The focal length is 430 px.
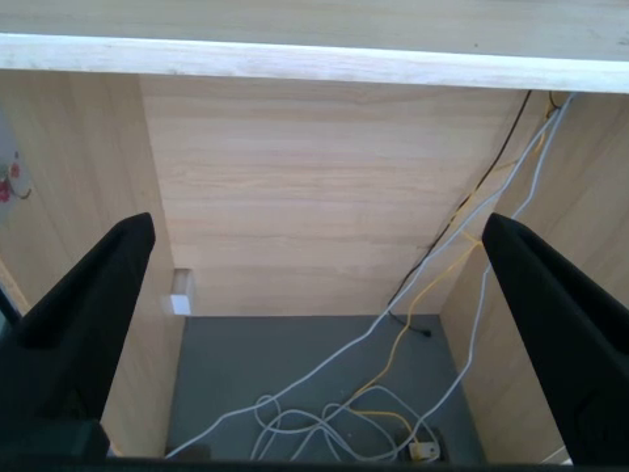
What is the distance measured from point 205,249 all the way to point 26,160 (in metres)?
0.610

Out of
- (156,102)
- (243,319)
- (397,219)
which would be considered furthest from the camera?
(243,319)

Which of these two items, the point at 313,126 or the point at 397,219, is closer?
the point at 313,126

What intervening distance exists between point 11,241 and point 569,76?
417 mm

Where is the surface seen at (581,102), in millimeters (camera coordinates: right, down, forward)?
(437, -219, 738)

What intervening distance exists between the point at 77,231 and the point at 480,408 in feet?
3.140

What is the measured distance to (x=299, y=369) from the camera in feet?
3.520

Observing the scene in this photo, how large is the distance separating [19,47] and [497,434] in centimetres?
107.8

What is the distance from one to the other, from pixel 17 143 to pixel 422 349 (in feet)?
3.385

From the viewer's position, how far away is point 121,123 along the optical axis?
0.589m

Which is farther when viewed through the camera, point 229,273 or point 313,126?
point 229,273

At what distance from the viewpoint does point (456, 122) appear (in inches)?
31.58

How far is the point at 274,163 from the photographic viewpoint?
0.820 metres

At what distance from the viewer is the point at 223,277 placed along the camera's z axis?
103.3cm

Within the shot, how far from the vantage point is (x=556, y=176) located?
31.08 inches

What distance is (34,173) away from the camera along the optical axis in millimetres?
369

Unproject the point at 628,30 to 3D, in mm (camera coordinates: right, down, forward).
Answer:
(197, -129, 285)

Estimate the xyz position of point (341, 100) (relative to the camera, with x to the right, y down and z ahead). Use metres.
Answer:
(0.044, -0.231, 0.749)

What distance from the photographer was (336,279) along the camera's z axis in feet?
3.557

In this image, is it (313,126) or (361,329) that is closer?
(313,126)

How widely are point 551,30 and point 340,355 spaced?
37.16 inches

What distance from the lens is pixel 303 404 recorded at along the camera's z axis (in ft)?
3.347

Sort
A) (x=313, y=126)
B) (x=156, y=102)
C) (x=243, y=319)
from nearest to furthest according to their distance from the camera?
(x=156, y=102), (x=313, y=126), (x=243, y=319)
